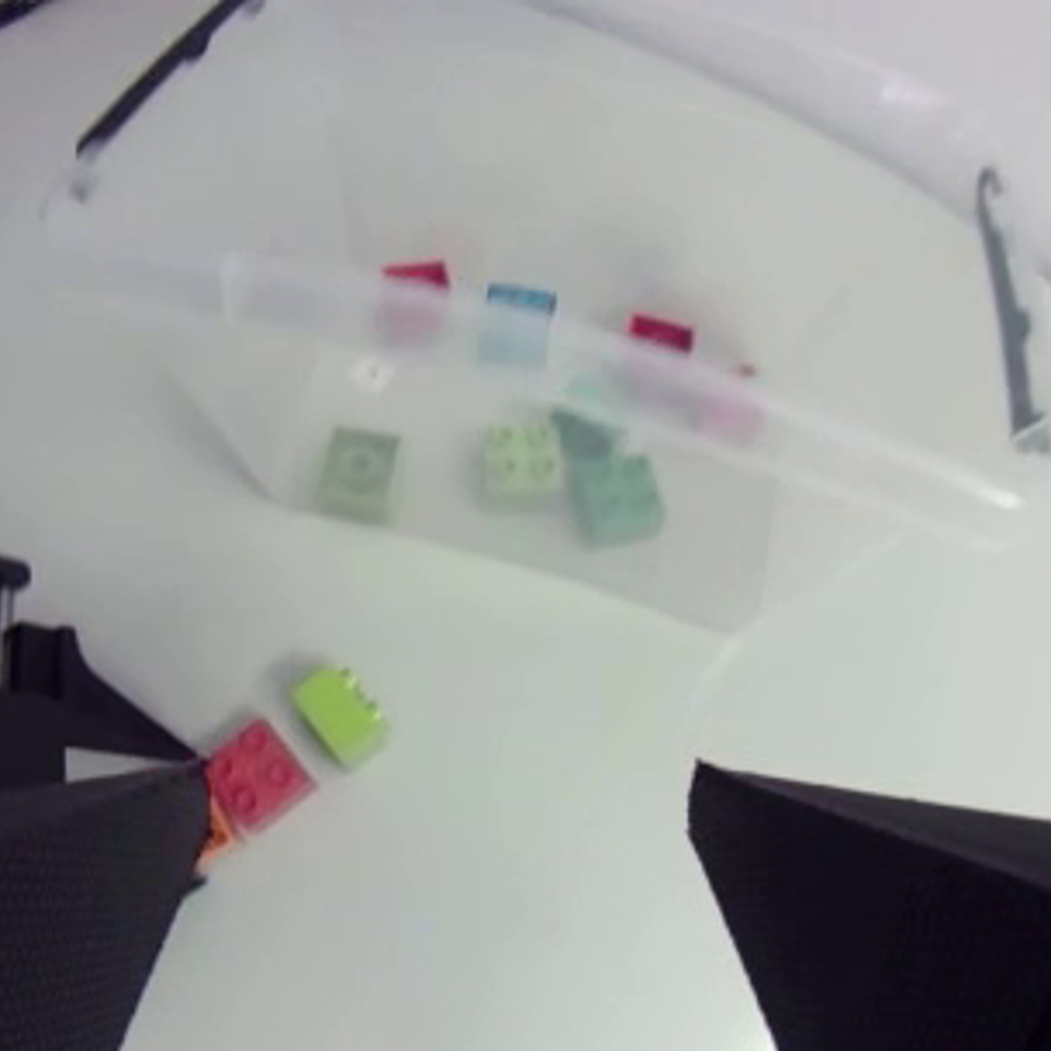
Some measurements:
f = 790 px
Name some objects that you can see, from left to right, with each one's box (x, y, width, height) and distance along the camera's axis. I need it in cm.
- red toy block: [207, 719, 108, 114], 27.9 cm
- lime green toy block: [290, 667, 97, 101], 27.8 cm
- teal toy block: [315, 429, 86, 97], 28.8 cm
- teal toy block: [481, 425, 86, 83], 23.5 cm
- teal toy block: [550, 408, 69, 55], 20.6 cm
- teal toy block: [570, 456, 94, 90], 23.7 cm

